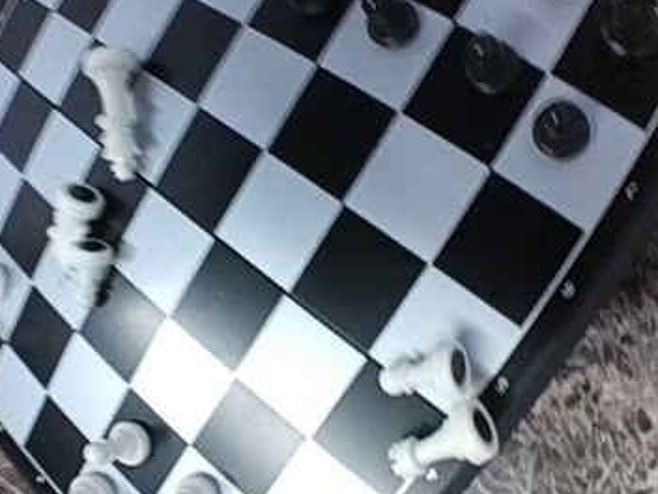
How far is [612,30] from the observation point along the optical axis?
0.153m

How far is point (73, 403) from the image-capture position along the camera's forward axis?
22.7 cm

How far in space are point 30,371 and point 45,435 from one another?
0.088 feet

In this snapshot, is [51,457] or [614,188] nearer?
[614,188]

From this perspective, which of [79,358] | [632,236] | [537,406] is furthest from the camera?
[79,358]

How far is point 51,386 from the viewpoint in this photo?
232mm

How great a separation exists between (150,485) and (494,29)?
18.9 centimetres

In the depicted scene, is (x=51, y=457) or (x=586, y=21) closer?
(x=586, y=21)

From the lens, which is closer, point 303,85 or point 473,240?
point 473,240

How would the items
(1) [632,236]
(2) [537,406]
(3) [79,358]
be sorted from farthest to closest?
(3) [79,358] → (2) [537,406] → (1) [632,236]

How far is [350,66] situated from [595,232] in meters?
0.087

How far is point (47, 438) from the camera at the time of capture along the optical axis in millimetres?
233

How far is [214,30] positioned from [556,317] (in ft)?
0.470

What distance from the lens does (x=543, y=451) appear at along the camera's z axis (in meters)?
0.180

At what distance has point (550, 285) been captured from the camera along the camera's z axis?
0.546 feet

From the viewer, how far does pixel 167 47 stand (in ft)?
0.710

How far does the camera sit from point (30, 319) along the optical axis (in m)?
0.238

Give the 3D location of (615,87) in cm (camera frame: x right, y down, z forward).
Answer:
(7.9, -4.3, 16.0)

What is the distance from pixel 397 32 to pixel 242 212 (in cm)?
7.4

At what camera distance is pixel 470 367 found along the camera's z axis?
6.83 inches

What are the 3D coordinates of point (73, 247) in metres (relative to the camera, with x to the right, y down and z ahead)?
(-0.088, 0.001, 0.210)

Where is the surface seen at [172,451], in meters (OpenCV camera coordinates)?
(-0.053, 0.071, 0.209)

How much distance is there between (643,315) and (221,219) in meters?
0.134
